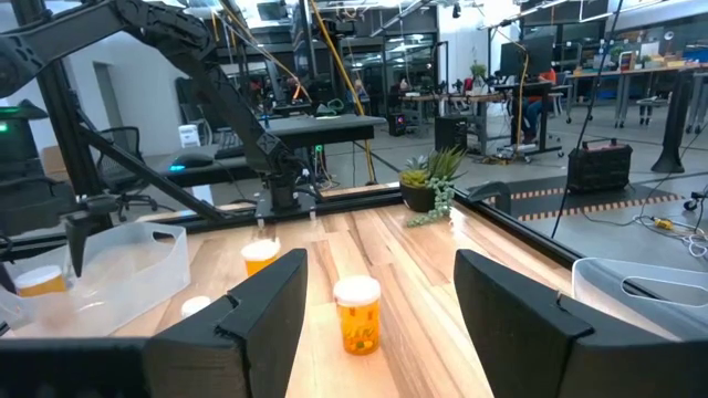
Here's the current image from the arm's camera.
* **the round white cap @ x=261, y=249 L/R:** Left.
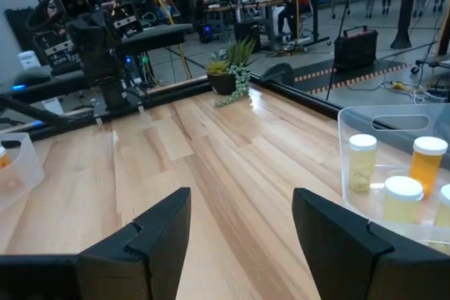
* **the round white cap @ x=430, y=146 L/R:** Right.
